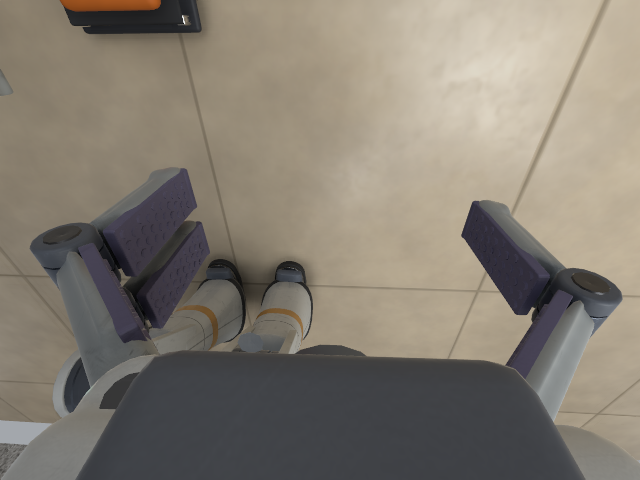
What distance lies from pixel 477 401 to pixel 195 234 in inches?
5.12

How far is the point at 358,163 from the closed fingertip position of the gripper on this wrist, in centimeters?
43.9

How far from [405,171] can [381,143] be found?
0.073 meters

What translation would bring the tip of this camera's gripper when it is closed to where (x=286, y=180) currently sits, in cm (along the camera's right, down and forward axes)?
(-7.1, -10.7, 44.2)

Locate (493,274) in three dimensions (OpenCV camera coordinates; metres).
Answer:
(0.065, 0.013, 0.109)

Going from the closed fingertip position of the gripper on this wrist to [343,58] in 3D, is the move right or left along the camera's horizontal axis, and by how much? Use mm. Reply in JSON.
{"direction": "right", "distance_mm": 31}

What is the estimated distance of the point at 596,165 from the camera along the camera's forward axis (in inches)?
20.53

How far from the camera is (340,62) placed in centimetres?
45.1

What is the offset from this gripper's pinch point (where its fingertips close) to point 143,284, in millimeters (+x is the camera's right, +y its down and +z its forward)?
(-69, 27, -28)

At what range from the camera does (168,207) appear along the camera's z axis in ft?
0.356

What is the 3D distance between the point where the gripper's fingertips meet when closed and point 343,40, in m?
0.418

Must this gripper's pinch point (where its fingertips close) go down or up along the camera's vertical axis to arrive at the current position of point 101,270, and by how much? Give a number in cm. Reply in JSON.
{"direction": "down", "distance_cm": 1.8}

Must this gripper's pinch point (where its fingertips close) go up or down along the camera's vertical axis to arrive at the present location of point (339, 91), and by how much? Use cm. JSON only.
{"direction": "up", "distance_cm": 23.2}

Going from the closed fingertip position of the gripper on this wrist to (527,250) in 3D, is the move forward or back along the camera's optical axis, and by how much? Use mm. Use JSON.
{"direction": "back", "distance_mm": 37}

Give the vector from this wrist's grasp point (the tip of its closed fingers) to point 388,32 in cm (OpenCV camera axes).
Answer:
(9.5, -29.3, 29.3)

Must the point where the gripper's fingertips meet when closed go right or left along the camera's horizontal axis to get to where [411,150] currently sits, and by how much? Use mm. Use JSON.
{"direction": "right", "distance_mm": 160}

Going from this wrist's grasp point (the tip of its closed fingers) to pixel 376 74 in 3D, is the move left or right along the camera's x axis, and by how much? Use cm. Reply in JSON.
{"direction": "right", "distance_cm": 8.4}

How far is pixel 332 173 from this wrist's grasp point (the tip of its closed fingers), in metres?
0.444

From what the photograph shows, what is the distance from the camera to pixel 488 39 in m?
0.423
